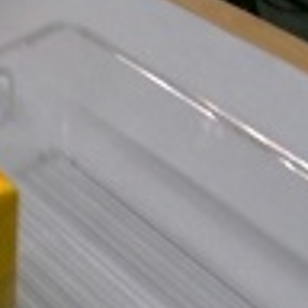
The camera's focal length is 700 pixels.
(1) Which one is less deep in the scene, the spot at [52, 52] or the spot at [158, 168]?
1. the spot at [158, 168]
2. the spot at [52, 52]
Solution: 1
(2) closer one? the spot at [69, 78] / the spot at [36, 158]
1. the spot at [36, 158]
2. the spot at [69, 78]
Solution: 1
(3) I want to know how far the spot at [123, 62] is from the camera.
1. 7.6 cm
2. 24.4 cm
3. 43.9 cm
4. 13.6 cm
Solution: 3
